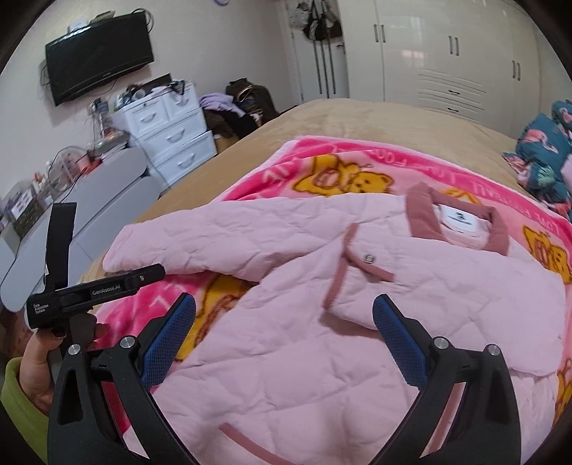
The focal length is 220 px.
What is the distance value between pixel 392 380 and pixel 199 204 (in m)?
0.53

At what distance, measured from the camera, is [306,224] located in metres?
0.35

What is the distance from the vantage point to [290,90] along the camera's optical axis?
2.83m

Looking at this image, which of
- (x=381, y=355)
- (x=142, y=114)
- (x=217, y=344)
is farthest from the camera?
(x=142, y=114)

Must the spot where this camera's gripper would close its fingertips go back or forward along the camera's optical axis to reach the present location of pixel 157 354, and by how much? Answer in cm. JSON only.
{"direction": "back", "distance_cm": 6.3}

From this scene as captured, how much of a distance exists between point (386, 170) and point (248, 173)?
371mm

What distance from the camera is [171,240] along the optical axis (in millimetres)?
359

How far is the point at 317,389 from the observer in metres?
0.18

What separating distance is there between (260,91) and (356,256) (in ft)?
7.06

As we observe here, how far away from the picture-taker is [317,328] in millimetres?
237

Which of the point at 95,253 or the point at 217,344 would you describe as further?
the point at 95,253

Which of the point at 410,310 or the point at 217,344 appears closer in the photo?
the point at 410,310

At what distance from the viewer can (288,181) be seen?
506 mm

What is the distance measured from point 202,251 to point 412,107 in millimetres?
1537

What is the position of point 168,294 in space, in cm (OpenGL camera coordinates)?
(-19.2, -9.9, -31.7)

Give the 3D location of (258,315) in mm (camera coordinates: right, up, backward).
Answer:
(-31, -97, -252)

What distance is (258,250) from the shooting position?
30.6 centimetres

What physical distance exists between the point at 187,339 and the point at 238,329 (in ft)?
0.31

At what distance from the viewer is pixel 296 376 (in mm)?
196

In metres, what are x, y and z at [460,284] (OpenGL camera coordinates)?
(0.217, -0.061, -0.201)

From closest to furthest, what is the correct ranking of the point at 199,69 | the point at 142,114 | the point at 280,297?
the point at 280,297, the point at 142,114, the point at 199,69

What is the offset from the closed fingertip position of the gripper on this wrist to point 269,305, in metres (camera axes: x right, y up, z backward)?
(-0.019, -0.050, -0.132)

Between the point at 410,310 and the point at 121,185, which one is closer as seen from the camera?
the point at 410,310

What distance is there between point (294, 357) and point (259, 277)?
0.418ft

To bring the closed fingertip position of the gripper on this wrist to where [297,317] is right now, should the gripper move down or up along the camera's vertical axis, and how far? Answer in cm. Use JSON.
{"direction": "down", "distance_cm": 6.2}

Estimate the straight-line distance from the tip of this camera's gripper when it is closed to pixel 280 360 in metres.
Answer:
0.13

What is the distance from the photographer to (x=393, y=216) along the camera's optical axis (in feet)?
1.12
